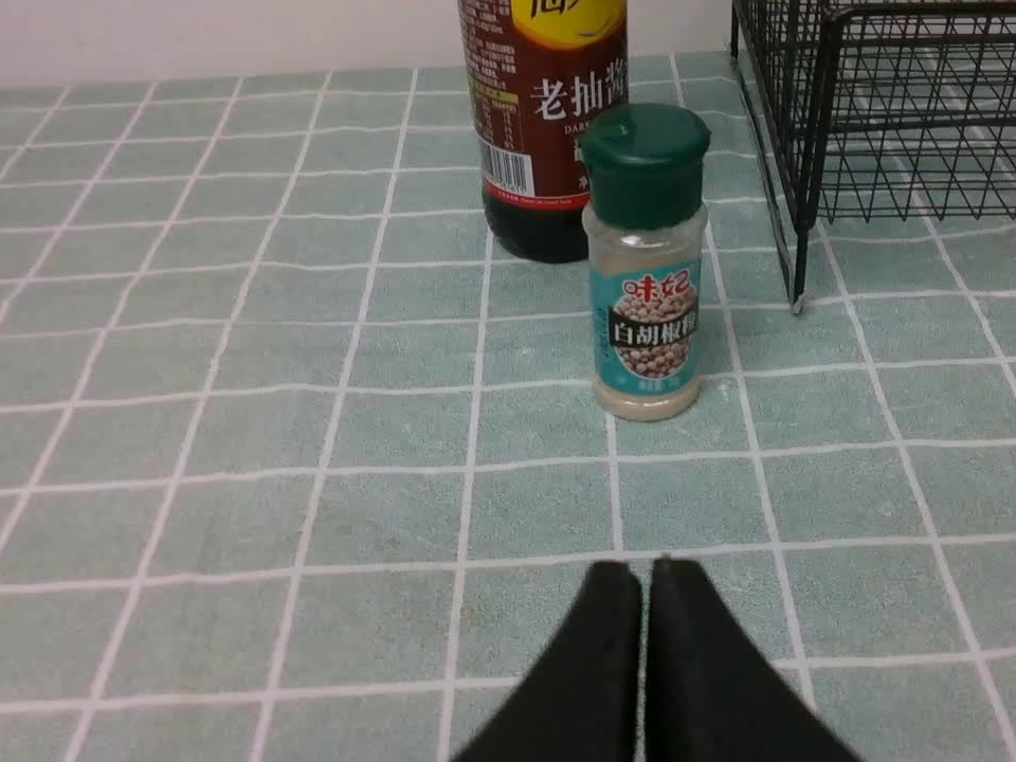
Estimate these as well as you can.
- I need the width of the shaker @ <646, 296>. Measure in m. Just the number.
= 0.034
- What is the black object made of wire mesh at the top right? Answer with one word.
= Basket
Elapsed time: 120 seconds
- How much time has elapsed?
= 120 seconds have elapsed.
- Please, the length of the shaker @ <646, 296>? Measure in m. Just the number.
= 0.103
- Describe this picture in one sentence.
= A small green-capped pepper jar stands on a grey-green cloth with a white grid pattern, in front of a dark soy sauce bottle and beside a black wire basket, with a dark gripper at the bottom edge.
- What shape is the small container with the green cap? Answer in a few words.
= An upright cylinder
